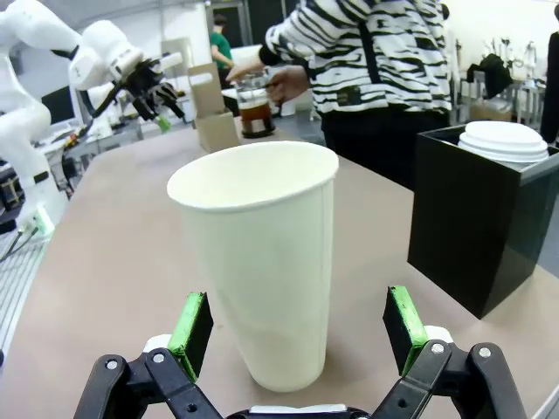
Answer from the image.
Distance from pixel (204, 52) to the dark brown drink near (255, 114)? 5.803 m
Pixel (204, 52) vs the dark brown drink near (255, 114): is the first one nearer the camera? no
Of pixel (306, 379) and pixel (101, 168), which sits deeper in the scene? pixel (101, 168)
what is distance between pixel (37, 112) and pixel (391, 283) 1.017 m
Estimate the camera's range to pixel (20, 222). 0.755 m
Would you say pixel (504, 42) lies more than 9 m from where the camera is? no
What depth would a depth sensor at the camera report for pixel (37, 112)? 0.723 m
